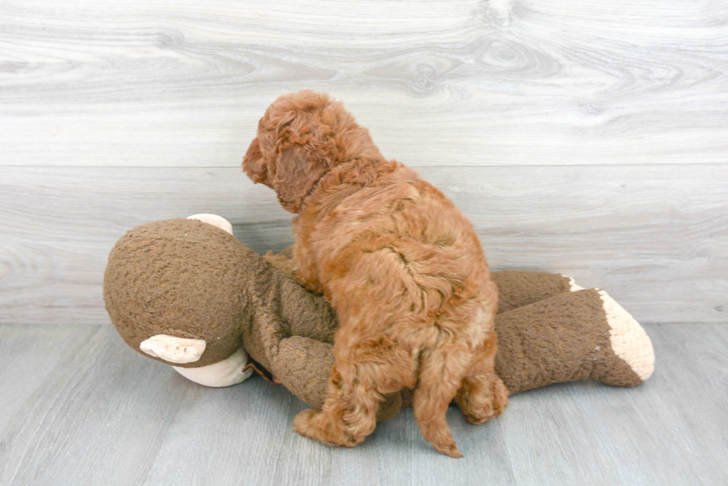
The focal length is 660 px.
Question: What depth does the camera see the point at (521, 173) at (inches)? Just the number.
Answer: 28.9

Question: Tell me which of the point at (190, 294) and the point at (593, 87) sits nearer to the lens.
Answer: point at (190, 294)

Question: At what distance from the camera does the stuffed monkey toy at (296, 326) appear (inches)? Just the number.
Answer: 25.5

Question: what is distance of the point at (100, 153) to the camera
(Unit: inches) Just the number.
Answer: 28.7

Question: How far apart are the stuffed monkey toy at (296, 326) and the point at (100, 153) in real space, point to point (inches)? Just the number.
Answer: 11.8

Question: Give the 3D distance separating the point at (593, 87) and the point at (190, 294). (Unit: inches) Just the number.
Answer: 18.5

